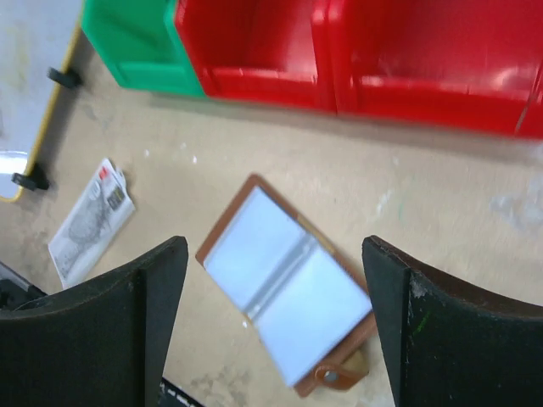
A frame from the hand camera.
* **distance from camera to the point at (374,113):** 217 mm
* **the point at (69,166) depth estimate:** 441 mm
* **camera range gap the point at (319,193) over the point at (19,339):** 213 mm
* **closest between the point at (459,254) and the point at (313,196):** the point at (459,254)
